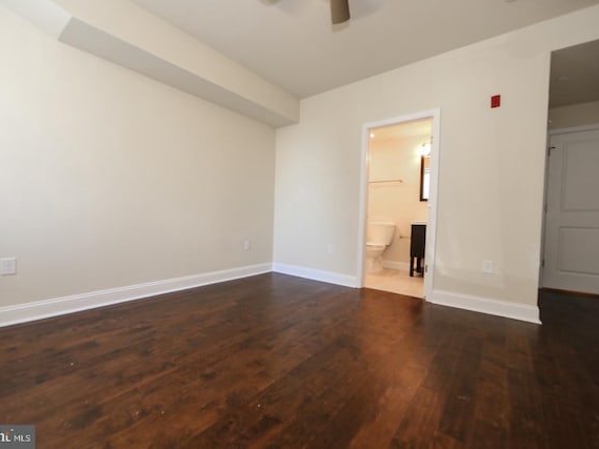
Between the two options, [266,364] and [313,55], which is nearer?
[266,364]

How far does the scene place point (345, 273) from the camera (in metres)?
3.29

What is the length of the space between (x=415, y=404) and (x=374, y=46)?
9.29ft

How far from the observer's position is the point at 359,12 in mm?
2074

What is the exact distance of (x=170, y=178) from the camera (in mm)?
2781

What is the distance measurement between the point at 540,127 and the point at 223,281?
3.50 metres

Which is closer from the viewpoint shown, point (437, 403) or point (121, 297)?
point (437, 403)

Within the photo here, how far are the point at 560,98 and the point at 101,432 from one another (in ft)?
15.6

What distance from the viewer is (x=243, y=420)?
1.09 metres

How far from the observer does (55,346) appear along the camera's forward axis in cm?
164

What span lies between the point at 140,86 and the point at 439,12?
8.75ft

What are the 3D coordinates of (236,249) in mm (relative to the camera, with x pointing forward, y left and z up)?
(3508, 841, -334)

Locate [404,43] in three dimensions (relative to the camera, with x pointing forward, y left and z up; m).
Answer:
(2.45, -0.97, 1.68)

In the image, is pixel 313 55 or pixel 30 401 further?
pixel 313 55

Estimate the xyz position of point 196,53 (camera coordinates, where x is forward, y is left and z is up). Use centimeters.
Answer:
(248, 97, 161)

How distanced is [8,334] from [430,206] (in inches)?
139

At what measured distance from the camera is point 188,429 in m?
1.03

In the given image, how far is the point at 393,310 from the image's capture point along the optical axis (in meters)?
2.43

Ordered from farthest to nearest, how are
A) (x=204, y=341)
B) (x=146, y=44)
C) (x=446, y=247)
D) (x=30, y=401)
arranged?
(x=446, y=247)
(x=146, y=44)
(x=204, y=341)
(x=30, y=401)

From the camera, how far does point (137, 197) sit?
255 centimetres

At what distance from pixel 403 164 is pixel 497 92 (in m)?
2.05

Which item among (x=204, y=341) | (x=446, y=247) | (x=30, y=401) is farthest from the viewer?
(x=446, y=247)

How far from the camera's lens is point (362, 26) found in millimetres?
2239
